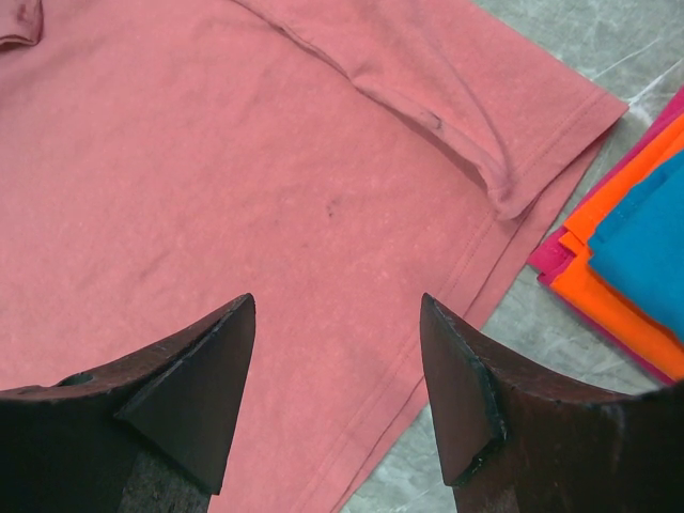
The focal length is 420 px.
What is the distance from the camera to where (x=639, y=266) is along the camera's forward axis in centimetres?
18.6

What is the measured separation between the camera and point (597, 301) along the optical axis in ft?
0.693

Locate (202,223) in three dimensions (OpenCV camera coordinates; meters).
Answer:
(-0.097, -0.020, 0.275)

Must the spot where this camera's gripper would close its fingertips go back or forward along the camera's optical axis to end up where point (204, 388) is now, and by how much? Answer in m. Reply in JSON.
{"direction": "back", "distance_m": 0.049}

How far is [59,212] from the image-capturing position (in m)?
0.288

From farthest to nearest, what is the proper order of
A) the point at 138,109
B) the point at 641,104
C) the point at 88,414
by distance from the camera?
the point at 138,109 → the point at 641,104 → the point at 88,414

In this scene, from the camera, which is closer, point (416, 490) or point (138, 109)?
point (416, 490)

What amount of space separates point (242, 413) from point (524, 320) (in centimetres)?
18.7

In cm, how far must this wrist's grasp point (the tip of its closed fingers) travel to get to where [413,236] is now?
12.1

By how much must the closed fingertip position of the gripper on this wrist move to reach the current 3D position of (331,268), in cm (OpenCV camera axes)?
(-0.6, -0.9, 11.6)

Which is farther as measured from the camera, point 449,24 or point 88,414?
point 449,24

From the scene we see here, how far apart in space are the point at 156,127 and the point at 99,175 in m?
0.052

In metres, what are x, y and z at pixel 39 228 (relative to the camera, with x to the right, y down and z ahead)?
(-0.217, -0.018, 0.289)

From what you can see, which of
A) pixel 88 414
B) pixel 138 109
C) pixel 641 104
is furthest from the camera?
pixel 138 109

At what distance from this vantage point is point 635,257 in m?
0.186

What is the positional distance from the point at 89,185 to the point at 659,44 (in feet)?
1.214

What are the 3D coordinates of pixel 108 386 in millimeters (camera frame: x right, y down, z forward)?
(-40, 22, 68)

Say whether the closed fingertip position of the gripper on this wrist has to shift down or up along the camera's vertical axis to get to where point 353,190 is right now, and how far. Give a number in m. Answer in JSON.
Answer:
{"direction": "up", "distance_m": 0.058}

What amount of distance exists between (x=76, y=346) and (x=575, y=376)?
32.4cm

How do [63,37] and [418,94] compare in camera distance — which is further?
[63,37]

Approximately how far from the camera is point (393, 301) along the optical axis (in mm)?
260

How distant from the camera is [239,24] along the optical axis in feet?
0.887

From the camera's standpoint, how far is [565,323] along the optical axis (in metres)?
0.249

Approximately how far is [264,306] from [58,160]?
17.8 centimetres

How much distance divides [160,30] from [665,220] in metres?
0.311

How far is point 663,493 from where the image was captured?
0.038 m

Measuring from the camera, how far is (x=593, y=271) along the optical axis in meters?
0.211
